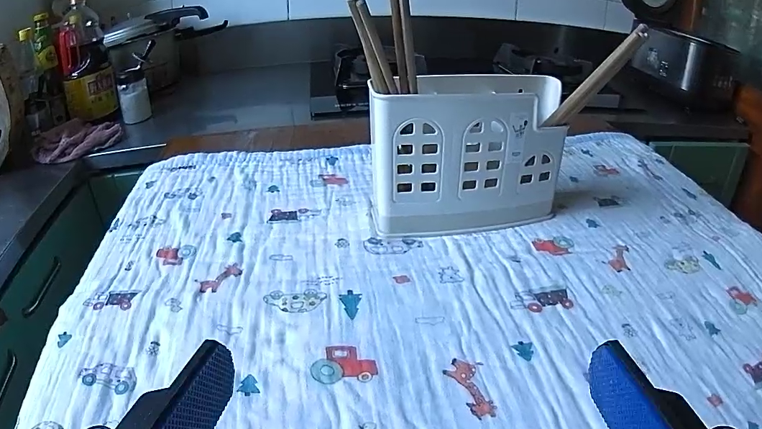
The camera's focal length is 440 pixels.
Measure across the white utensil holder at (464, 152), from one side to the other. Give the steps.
Real size ~ 15.7 cm
Edge pixels: (465, 75), (473, 231)
Size in pixels = sqrt((473 - 465)**2 + (231 - 75)**2) = 156 px
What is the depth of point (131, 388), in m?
0.26
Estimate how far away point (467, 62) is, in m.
1.16
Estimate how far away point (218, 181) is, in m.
0.53
